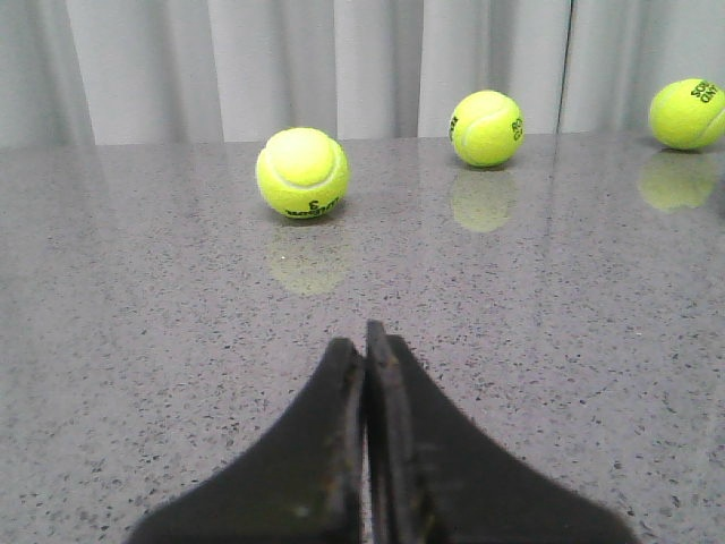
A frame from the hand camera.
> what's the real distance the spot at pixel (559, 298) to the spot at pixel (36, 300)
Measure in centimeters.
~29.2 cm
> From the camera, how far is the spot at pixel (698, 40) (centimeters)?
The camera is 60.1 cm from the spot at pixel (698, 40).
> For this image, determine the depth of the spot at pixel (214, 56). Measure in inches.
About 24.9 in.
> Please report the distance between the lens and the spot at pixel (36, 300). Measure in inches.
Approximately 12.6 in.
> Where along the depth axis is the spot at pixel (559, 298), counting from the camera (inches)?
The camera is 11.8 in from the spot at pixel (559, 298).
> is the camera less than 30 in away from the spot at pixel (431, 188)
Yes
